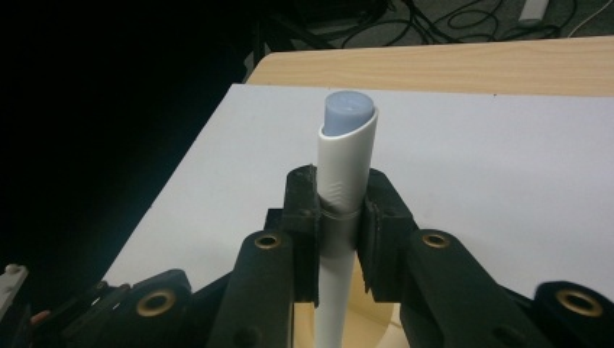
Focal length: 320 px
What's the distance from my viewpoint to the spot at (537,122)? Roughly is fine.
Around 11 inches.

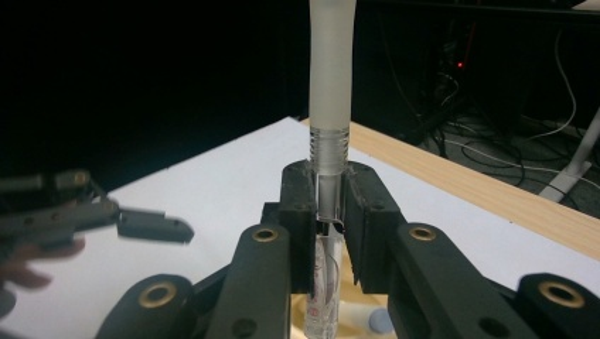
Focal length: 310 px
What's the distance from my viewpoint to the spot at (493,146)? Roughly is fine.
Around 62 inches.

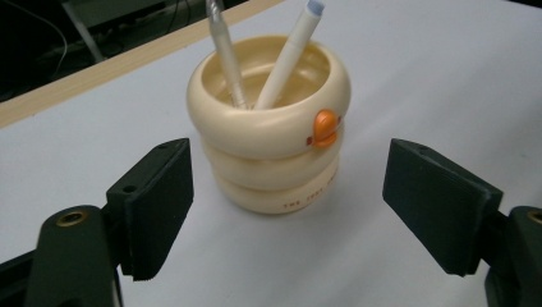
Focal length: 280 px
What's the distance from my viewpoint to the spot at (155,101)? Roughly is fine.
Around 12 inches.

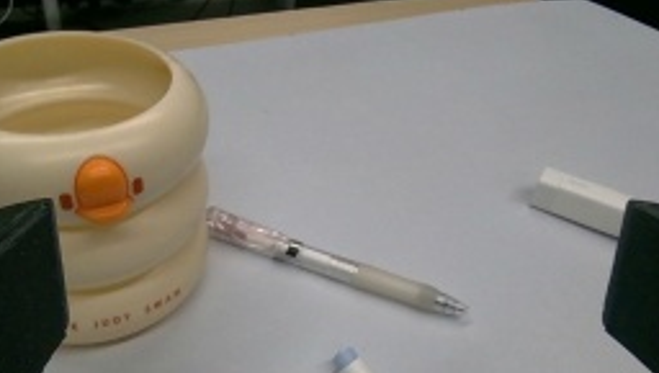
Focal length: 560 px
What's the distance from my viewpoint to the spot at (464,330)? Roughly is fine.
Around 10 inches.

